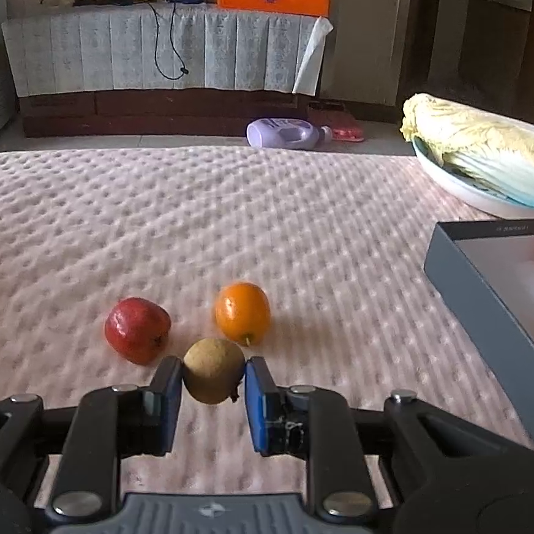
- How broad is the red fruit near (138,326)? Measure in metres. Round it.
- Probably around 0.03 m.
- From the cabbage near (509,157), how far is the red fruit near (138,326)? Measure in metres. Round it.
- It comes to 0.40 m.
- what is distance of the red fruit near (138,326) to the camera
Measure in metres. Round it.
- Roughly 0.23 m.
